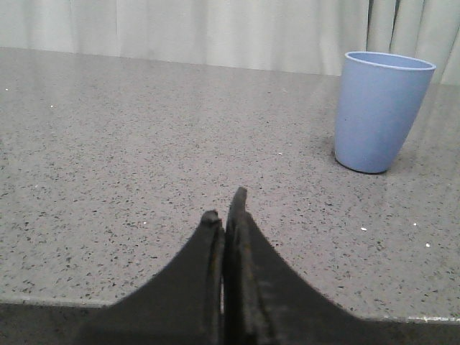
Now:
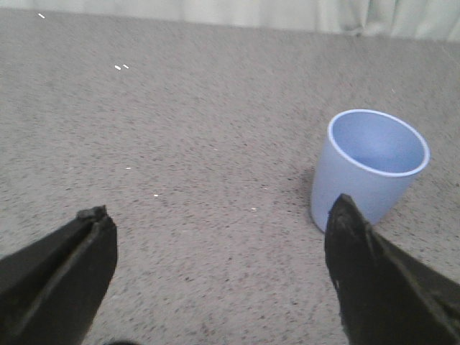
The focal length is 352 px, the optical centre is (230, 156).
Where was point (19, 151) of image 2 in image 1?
[62, 114]
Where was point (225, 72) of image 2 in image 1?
[244, 88]
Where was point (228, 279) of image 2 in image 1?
[259, 190]
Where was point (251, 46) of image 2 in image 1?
[266, 78]
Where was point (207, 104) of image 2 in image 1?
[229, 102]
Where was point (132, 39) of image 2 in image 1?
[162, 70]
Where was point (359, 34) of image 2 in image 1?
hidden
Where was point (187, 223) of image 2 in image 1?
[216, 158]
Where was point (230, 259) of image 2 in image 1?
[260, 179]
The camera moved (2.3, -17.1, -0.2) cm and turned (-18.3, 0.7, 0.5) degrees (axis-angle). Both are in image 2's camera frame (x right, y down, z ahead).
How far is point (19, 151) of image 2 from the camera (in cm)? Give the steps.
Match in image 1: (62, 114)
Lens distortion: small
Corrected for the turn = (62, 114) rotated by (18.3, -0.7, -0.5) degrees = (39, -8)
Parallax in y = -8 - 151 = -159 px
Pixels from centre = -8 - 156 = -164 px
Depth = (focal length * move down - pixels from centre * move ahead) / parallax = (352 * (-17.1) - (-164) * (-0.2)) / (-159) = (-6019.2 - 32.8) / (-159) = -6052 / (-159) = 38.1 cm
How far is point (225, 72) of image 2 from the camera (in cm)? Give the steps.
Match in image 1: (244, 88)
Lens distortion: small
Corrected for the turn = (244, 88) rotated by (18.3, -0.7, -0.5) degrees = (240, -41)
Parallax in y = -41 - 72 = -113 px
Pixels from centre = -41 - 156 = -197 px
Depth = (focal length * move down - pixels from centre * move ahead) / parallax = (352 * (-17.1) - (-197) * (-0.2)) / (-113) = (-6019.2 - 39.4) / (-113) = -6058.6 / (-113) = 53.6 cm
